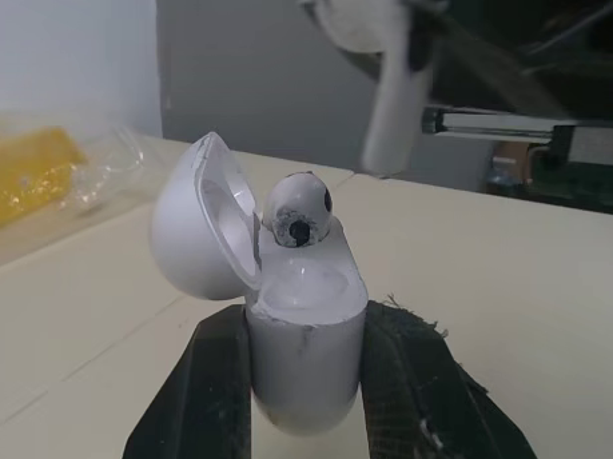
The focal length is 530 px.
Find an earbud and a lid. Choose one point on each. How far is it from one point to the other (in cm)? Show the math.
Earbud: pixel (298, 204), depth ≈ 9.0 cm
Lid: pixel (203, 218), depth ≈ 7.9 cm
Difference in the image plane ≈ 1.5 cm
Depth difference = 9.0 - 7.9 = 1.1 cm
Total distance = sqrt(difference in the image plane^2 + depth difference^2) = sqrt(1.5^2 + 1.1^2) = 1.9 cm
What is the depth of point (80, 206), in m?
0.52
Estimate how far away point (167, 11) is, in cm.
81.4
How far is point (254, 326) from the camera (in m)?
0.08
